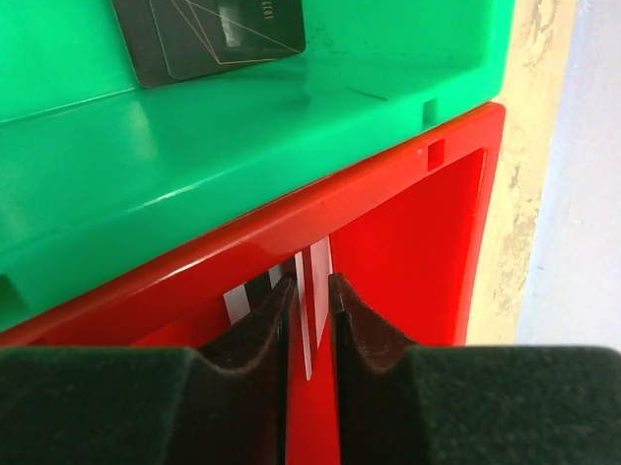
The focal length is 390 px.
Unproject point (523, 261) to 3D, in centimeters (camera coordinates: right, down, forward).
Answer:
(24.3, 3.3, 43.3)

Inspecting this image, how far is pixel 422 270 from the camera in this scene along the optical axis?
0.494ft

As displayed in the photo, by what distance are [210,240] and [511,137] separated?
1.006ft

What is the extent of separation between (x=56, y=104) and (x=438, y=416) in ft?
0.390

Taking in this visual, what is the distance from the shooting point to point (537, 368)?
0.107ft

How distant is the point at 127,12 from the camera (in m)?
0.105

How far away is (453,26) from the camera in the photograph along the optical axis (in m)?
0.101

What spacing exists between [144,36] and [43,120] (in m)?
0.036

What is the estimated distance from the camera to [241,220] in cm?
6.5

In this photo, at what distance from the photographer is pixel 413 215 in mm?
142

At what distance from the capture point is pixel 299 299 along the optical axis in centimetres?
14.5

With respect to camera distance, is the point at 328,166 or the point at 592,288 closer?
the point at 328,166

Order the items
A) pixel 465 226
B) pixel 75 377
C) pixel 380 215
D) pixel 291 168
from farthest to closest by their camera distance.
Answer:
pixel 380 215 > pixel 465 226 > pixel 291 168 > pixel 75 377

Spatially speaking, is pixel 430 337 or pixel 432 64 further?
pixel 430 337

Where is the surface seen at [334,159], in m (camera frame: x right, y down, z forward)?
(0.005, -0.014, 0.074)

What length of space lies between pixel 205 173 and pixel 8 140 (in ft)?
0.190

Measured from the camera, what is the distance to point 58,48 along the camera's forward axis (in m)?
0.101

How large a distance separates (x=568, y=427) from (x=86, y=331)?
5.6cm

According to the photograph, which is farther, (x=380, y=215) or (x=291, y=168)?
(x=380, y=215)

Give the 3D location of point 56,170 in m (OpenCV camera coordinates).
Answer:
(-0.043, -0.010, 0.066)

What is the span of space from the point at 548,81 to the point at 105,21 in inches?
13.03

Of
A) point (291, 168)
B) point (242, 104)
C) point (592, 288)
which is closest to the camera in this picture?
point (291, 168)

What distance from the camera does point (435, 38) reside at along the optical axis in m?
0.106
